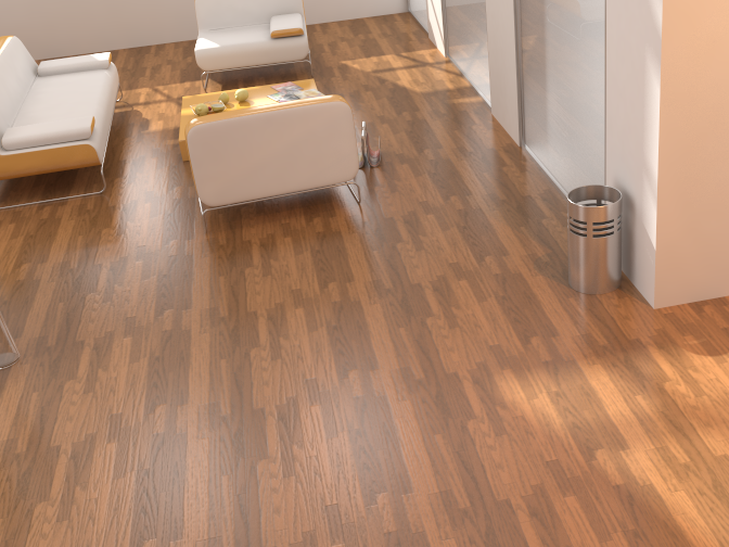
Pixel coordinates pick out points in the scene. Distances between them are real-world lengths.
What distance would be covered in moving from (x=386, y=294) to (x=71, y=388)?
1474 millimetres

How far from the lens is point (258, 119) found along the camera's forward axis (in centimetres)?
521

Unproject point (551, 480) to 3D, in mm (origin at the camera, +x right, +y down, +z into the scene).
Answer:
(655, 723, 3353)

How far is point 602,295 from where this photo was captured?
440 centimetres

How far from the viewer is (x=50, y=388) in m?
4.26

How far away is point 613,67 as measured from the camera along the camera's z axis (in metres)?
4.24

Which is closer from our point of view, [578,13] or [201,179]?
[578,13]

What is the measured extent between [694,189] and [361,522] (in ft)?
6.50

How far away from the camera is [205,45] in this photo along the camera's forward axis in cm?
788

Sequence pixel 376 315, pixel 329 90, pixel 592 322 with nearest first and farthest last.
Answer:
pixel 592 322, pixel 376 315, pixel 329 90

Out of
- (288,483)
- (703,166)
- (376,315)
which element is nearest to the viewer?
(288,483)

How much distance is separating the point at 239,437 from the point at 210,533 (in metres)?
0.51

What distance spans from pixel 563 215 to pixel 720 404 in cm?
180

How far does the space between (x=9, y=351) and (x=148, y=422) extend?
2.99ft

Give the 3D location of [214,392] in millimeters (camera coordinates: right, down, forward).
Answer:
(-624, 495, 4083)

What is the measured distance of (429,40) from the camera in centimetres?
865

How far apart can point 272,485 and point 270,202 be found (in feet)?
8.43

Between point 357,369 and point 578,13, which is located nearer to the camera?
point 357,369

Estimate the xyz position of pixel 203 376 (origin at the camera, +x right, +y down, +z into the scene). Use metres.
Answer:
(-0.69, 0.44, 4.20)

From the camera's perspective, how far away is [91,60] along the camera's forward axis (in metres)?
7.53

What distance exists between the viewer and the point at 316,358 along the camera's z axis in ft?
13.8

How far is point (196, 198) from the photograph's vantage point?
5.97 m

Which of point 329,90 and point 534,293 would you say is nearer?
point 534,293
